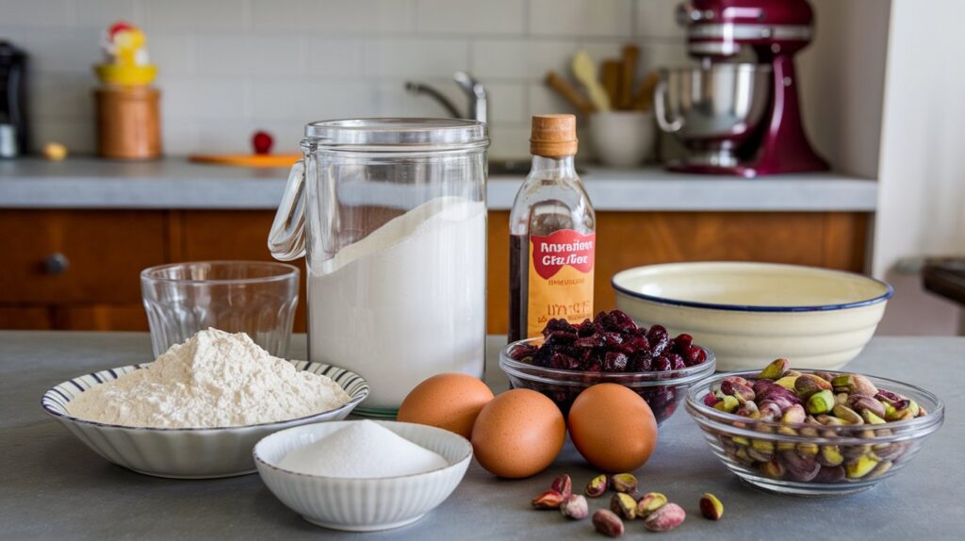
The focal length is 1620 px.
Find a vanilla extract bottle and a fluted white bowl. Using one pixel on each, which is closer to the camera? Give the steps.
Vanilla extract bottle: at (551, 235), depth ~ 100.3 cm
Fluted white bowl: at (186, 442), depth ~ 83.3 cm
Comparison: 83.3 < 100.3
Closer: fluted white bowl
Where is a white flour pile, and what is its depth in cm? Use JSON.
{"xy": [208, 388], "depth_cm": 86.7}
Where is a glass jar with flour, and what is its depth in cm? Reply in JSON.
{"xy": [390, 249], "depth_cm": 95.2}
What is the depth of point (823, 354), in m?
1.051
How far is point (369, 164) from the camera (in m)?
0.952
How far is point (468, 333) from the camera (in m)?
0.988
